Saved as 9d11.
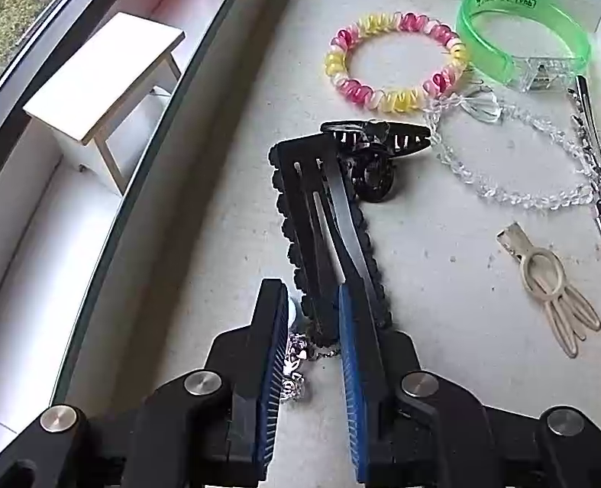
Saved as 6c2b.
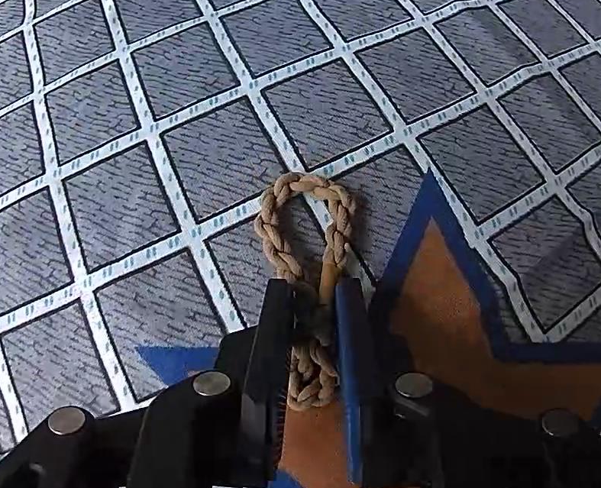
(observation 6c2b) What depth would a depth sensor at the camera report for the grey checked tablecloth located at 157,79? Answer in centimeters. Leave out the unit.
16.3
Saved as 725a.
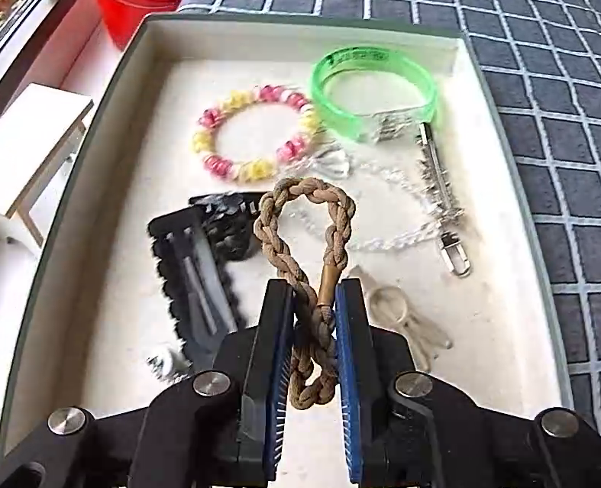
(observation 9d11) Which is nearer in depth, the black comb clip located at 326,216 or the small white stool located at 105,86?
black comb clip
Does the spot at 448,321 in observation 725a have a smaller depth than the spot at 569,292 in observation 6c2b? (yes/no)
No
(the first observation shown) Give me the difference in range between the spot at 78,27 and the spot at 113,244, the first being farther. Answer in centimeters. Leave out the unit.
67.5
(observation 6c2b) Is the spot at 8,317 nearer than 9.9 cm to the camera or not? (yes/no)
No
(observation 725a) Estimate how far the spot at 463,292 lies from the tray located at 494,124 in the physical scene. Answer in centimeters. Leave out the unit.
8.9
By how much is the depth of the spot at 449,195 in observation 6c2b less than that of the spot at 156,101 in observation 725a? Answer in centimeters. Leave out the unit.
11.9
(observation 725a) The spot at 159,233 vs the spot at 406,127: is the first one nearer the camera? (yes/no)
Yes
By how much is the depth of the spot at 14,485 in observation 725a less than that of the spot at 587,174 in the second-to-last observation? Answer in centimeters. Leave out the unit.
9.0
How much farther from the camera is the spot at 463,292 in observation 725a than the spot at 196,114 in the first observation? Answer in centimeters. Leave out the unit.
2.8
